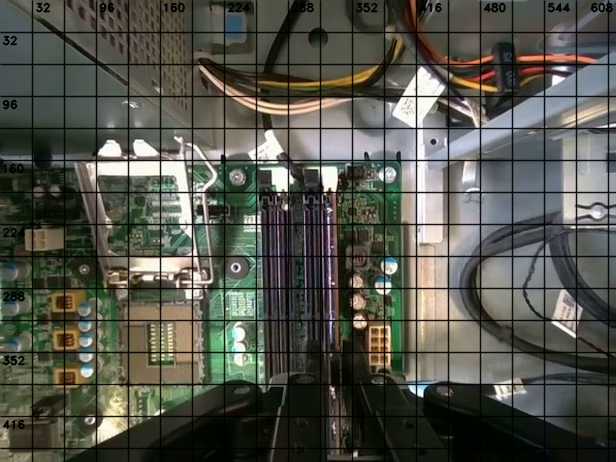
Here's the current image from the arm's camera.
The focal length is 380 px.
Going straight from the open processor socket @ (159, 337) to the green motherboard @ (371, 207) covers 12.1 centimetres.
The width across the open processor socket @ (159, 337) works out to 4.0 centimetres.
